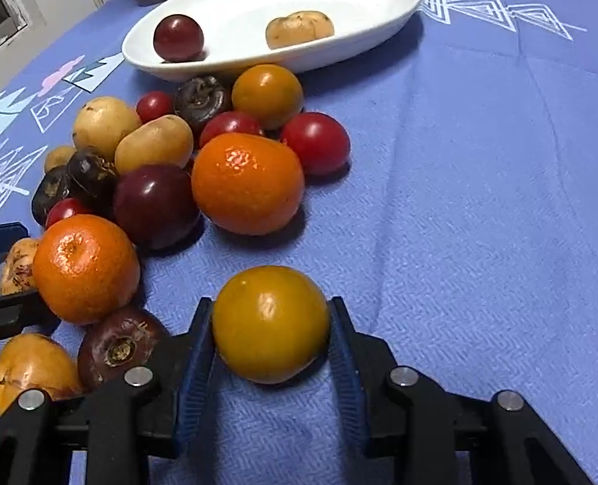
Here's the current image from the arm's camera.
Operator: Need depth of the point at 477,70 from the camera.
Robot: 201 mm
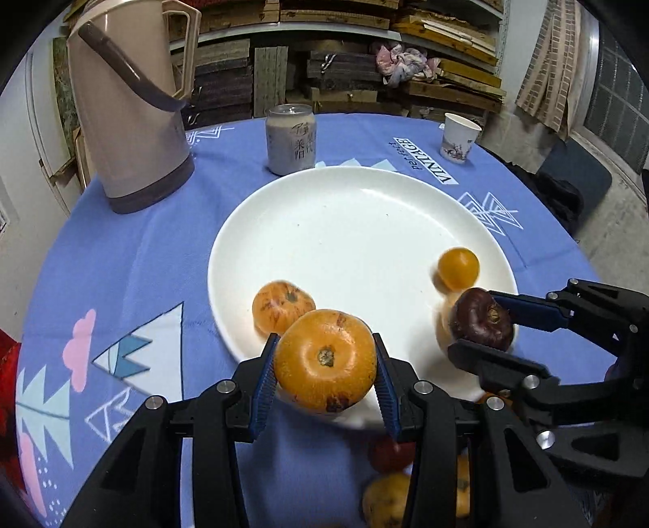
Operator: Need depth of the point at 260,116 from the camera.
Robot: 1076 mm
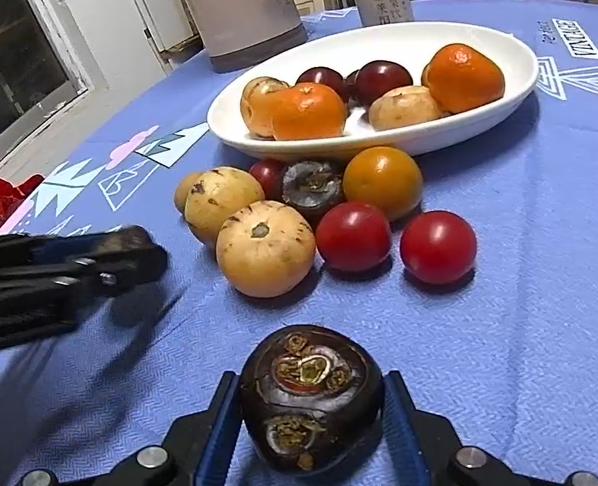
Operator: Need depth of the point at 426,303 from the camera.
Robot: 154 mm
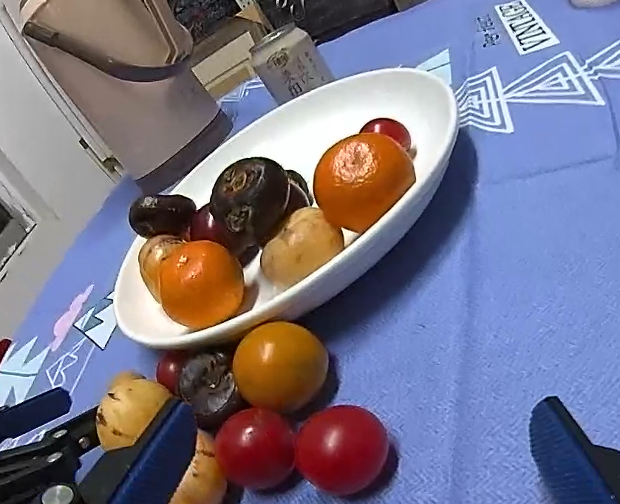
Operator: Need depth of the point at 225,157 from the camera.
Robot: 392 mm
